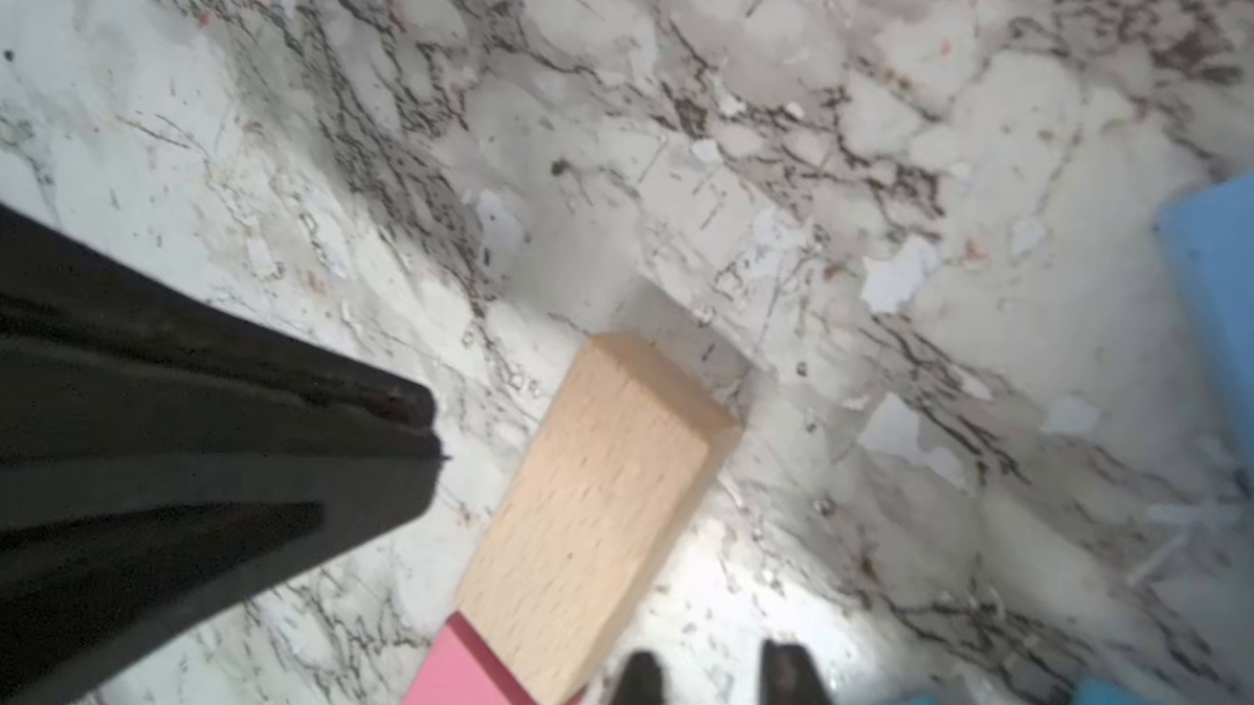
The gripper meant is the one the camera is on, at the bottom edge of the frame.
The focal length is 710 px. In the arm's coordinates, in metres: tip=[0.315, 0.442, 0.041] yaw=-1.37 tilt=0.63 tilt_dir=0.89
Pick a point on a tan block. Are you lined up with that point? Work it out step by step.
Tan block: at (600, 518)
Where the gripper would land, going straight down: (774, 604)
Gap right in the picture ~ -0.026 m
Gap up in the picture ~ 0.016 m
Picture right, in the arm's axes = (cos(yaw), sin(yaw)) = (cos(-1.37), sin(-1.37)) = (0.199, -0.980)
Picture up, in the arm's axes = (-sin(yaw), cos(yaw)) = (0.980, 0.199)
Move = gap right * picture right + gap up * picture up = -0.026 * (0.199, -0.980) + 0.016 * (0.980, 0.199) = (0.011, 0.029) m
Goal = tip + move = (0.315, 0.442) + (0.011, 0.029) = (0.326, 0.471) m
Length of the move = sqrt(0.011**2 + 0.029**2) = 0.031 m
Lined up (within 0.02 m)? 0.031 >= 0.02, so no
